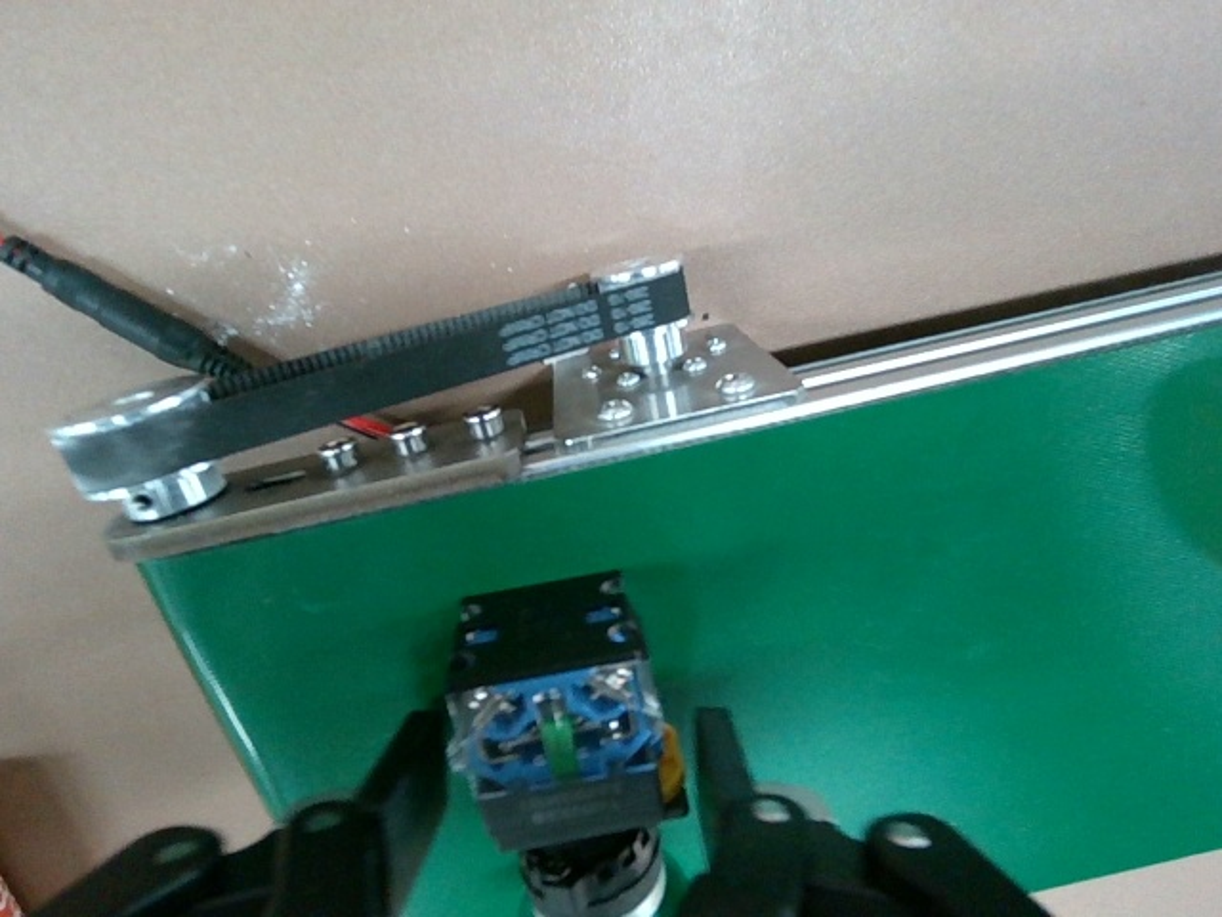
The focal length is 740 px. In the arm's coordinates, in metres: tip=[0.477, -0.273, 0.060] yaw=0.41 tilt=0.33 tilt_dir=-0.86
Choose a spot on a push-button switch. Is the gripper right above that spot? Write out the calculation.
Push-button switch: at (554, 660)
Going straight down, the gripper lands at: (570, 746)
Error right in the image ≈ -0.002 m
Error up in the image ≈ 0.041 m
Image right, in the arm's axes = (cos(yaw), sin(yaw)) = (cos(0.41), sin(0.41)) = (0.917, 0.399)
Image up, in the arm's axes = (-sin(yaw), cos(yaw)) = (-0.399, 0.917)
Move = error right × image right + error up × image up = -0.002 × (0.917, 0.399) + 0.041 × (-0.399, 0.917) = (-0.018, 0.037) m
Target = tip + move = (0.477, -0.273) + (-0.018, 0.037) = (0.459, -0.236) m
Length of the move = √((-0.018)² + 0.037²) = 0.041 m
Lined up (within 0.02 m)? 0.041 ≥ 0.02, so no
